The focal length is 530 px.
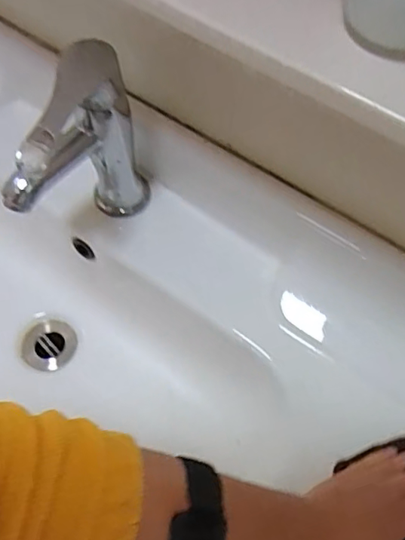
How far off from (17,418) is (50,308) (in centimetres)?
41.2

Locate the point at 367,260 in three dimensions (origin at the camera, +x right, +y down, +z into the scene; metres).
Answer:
(0.158, -0.009, 0.502)

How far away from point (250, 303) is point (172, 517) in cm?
26.9

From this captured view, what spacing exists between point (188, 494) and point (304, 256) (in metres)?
0.274

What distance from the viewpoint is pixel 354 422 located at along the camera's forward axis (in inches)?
19.67

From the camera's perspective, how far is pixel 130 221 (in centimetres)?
58.4

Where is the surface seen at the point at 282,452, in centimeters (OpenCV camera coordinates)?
(7.7, 17.5, 51.2)

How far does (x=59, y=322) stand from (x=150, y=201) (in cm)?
20.3

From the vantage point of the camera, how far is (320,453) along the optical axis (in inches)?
19.71

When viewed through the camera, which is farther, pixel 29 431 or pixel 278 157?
pixel 278 157

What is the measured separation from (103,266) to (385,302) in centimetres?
30.7

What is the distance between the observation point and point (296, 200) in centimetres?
51.1

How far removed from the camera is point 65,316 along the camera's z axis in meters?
0.660

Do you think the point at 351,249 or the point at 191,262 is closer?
the point at 351,249

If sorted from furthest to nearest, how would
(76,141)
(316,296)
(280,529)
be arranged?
(316,296) → (76,141) → (280,529)

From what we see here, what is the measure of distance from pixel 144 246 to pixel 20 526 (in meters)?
0.360

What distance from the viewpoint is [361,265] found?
505mm

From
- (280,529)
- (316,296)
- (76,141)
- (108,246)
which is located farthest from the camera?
(108,246)

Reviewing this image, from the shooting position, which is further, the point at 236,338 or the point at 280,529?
the point at 236,338

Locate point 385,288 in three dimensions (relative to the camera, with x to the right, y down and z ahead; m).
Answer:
(0.175, 0.018, 0.500)

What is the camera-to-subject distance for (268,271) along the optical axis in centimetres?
53.5

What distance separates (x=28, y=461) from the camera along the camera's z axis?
25.4 centimetres

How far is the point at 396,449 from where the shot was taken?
44.4cm
